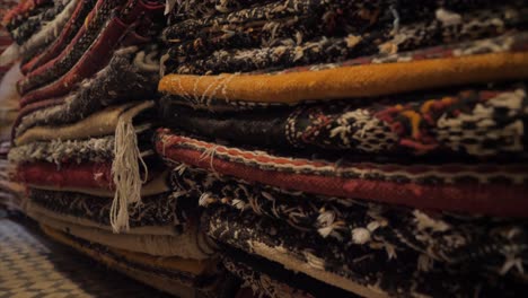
Estimate the real-world distance between the folded rug @ (x=129, y=240) and the white fringe tassel @ (x=125, y=174). Answer in m. Just the number.
Answer:
0.194
Find the depth of the folded rug @ (x=129, y=240). Answer in m. Just the number.
Answer:
1.350
Depth estimate for the white fringe tassel, please. Answer in m. Just the number.
Answer:
1.209
How far is the surface at (x=394, y=221) from where the picture was taken? Answer in m. Just the number.
Answer:
0.858
The surface at (x=403, y=171) from the surface at (x=491, y=148), distance? Answer in m. Just the number.
Answer:
0.107
